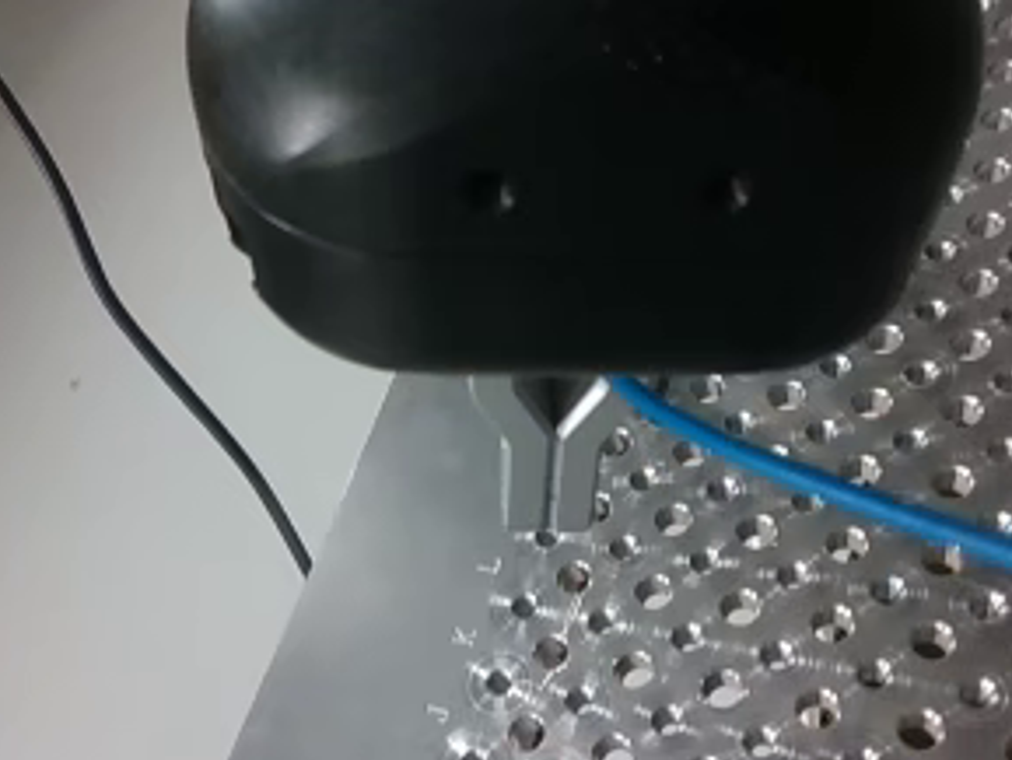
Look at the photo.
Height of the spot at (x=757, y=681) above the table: 0.0 centimetres
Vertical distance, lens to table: 23.2 centimetres
